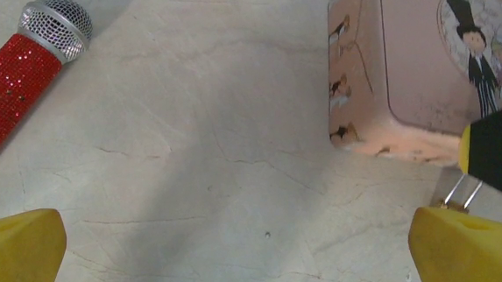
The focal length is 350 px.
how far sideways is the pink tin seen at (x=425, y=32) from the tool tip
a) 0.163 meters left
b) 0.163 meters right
b)
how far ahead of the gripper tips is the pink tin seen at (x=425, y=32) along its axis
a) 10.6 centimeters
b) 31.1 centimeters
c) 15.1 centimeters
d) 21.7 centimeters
d)
